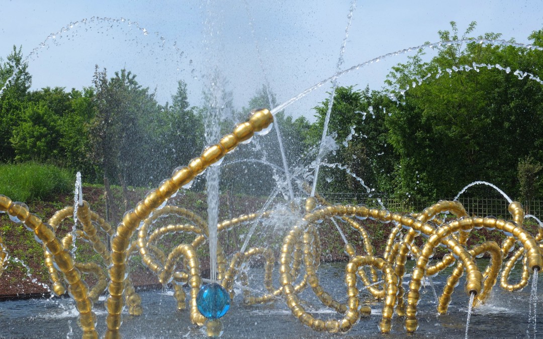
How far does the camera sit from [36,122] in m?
35.9

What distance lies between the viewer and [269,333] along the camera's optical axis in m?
6.04

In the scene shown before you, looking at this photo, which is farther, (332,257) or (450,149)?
(450,149)

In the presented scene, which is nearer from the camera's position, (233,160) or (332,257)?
(332,257)

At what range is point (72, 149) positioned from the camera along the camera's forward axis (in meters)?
35.3

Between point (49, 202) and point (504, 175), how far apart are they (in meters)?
20.8

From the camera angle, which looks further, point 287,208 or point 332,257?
point 332,257

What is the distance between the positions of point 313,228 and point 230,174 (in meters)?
12.6

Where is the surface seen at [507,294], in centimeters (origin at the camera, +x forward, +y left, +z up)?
(885, -365, -193)

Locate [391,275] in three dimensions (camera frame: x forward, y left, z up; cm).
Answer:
(568, -120, -106)

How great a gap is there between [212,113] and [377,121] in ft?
84.5

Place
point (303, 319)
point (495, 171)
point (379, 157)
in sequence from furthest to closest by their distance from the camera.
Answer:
1. point (379, 157)
2. point (495, 171)
3. point (303, 319)

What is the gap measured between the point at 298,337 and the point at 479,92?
26865mm

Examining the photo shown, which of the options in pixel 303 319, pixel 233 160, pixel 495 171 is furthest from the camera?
pixel 495 171

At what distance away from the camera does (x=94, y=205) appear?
1927 cm

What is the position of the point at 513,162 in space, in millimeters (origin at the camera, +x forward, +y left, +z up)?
(27875, -11768, 343)

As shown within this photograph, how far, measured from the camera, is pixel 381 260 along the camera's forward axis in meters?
5.85

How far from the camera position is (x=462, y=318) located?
6.82 meters

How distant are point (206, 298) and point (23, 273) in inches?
373

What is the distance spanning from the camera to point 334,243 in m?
17.5

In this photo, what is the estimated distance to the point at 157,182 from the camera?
2420cm

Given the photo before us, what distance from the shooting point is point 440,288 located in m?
10.1

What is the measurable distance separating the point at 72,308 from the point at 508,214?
73.0ft
